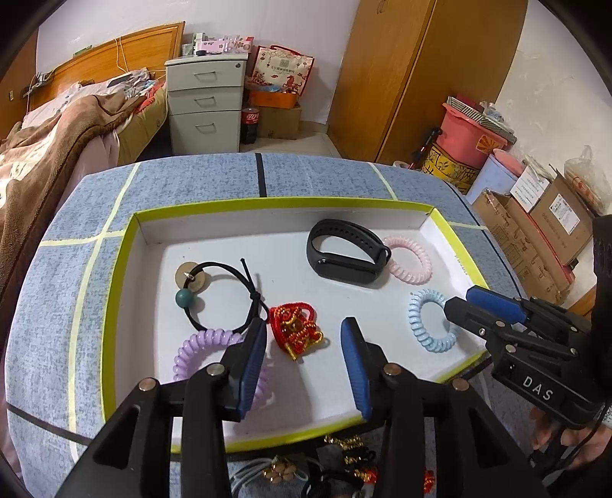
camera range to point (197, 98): 84.3 centimetres
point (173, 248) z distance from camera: 16.3 centimetres
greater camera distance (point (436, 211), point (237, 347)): point (436, 211)
